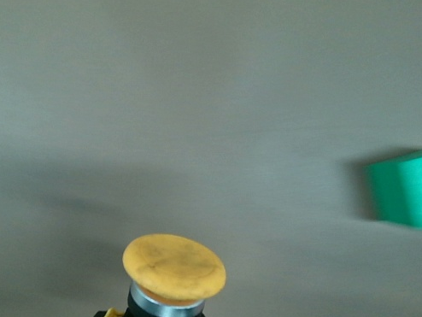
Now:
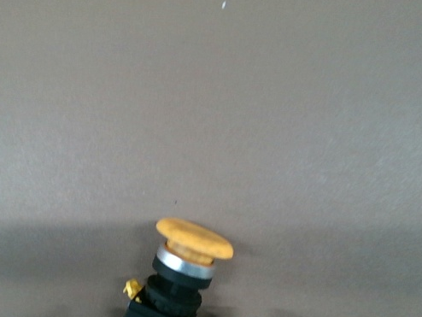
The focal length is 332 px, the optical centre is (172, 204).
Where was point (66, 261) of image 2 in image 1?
out of view
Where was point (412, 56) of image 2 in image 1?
[19, 181]
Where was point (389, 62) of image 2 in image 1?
[7, 182]
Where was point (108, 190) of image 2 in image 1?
out of view
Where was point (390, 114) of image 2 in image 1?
[3, 211]
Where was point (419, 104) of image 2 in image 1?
[18, 209]
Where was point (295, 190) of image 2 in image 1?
out of view
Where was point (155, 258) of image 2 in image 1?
moved
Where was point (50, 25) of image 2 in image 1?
out of view
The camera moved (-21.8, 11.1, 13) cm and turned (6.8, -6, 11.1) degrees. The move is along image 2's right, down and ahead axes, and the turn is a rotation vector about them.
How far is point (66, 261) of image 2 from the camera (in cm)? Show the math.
In image 1: out of view, so can't triangulate
Depth ≈ 18.8 cm
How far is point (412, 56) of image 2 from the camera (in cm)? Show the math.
In image 1: (19, 181)
Lens distortion: small
Corrected for the turn = (19, 181) rotated by (-6.8, 6, -11.1) degrees = (61, 246)
Shift in x = 61 − 412 = -351 px
Pixels from centre = 61 − 172 = -111 px
Depth = (focal length × move right − pixels from centre × move ahead) / shift = (332 × (-21.8) − (-111) × 13) / (-351) = (-7237.6 − (-1443)) / (-351) = -5794.6 / (-351) = 16.5 cm
